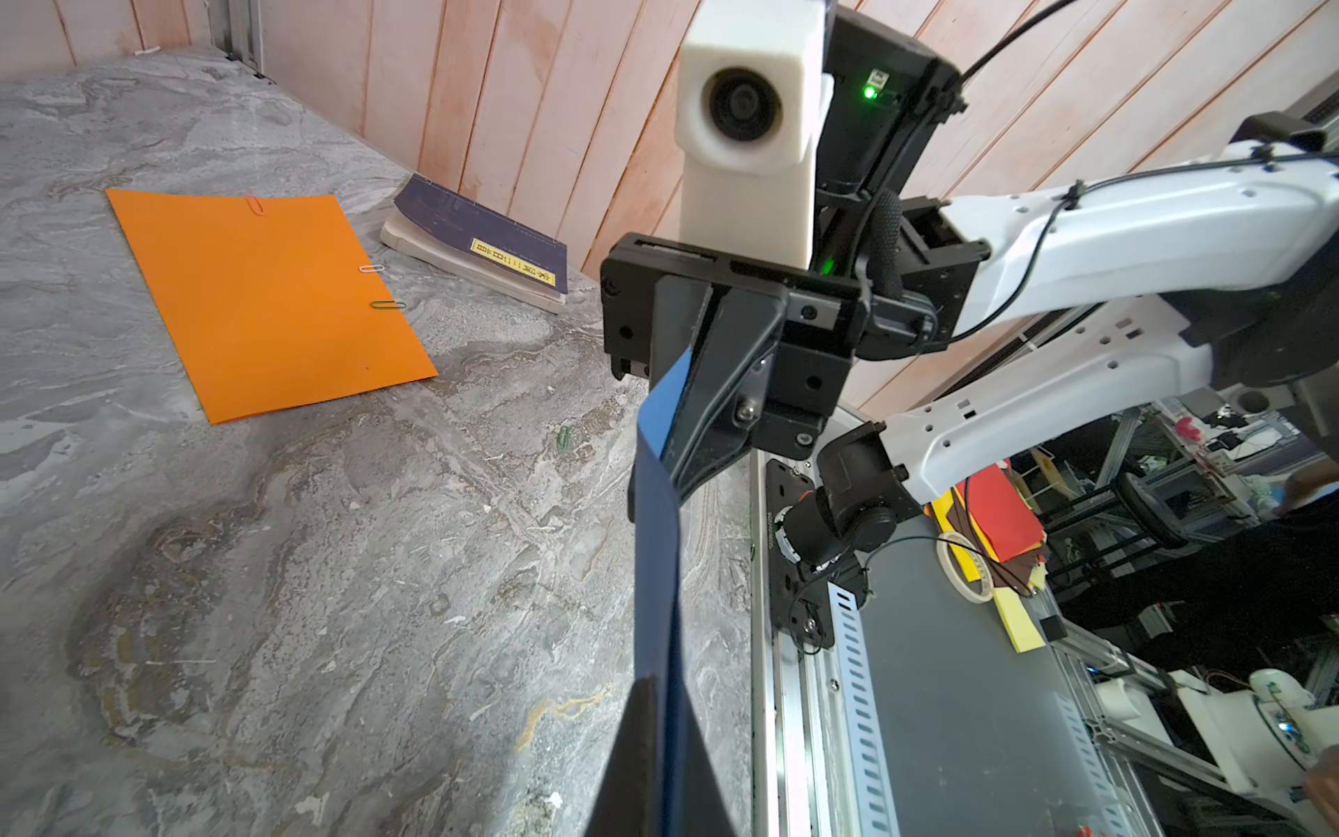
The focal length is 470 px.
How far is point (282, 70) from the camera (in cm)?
55.8
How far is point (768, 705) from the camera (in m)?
0.377
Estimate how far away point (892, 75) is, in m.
0.173
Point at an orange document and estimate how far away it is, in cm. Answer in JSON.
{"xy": [262, 291], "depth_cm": 36.1}
